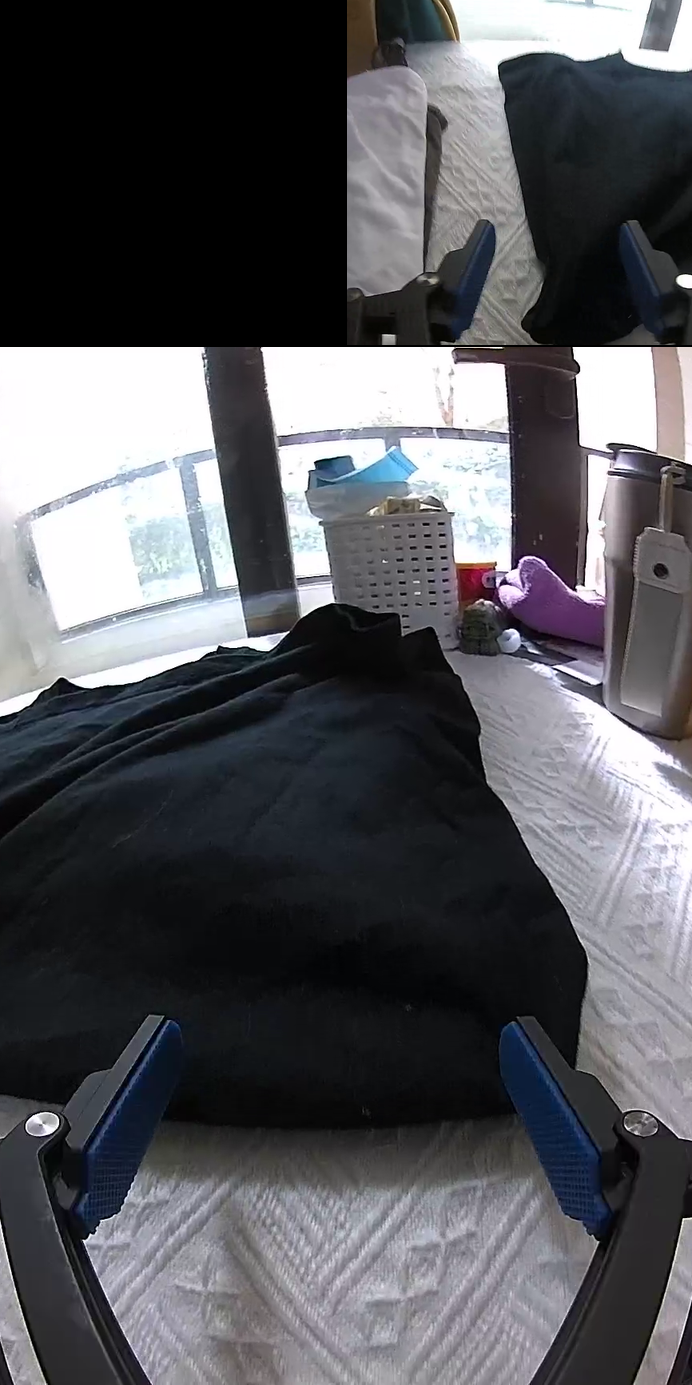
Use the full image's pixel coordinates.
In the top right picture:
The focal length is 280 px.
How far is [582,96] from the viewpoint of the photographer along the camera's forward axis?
27.2cm

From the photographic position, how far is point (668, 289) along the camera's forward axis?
68 millimetres

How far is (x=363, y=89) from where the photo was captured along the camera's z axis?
0.253 meters

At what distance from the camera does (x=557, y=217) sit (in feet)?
0.589

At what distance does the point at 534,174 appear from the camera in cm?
21.8

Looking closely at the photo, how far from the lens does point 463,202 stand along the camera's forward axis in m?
0.203

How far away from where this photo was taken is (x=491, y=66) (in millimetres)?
365

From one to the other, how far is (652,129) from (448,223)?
0.205 meters

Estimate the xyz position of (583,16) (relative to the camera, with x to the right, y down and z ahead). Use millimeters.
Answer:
(124, -320, 495)

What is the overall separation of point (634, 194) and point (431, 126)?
0.578 ft

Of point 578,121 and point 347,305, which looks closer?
point 347,305

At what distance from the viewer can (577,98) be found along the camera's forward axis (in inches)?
10.58

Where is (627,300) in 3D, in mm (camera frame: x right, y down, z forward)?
(59, 74, 138)

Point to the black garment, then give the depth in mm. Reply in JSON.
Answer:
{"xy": [651, 147], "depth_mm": 230}

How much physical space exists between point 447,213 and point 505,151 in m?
0.081

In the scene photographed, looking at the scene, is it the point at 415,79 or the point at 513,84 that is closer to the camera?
the point at 415,79

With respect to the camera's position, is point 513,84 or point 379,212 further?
point 513,84

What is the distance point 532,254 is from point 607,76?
0.902 feet
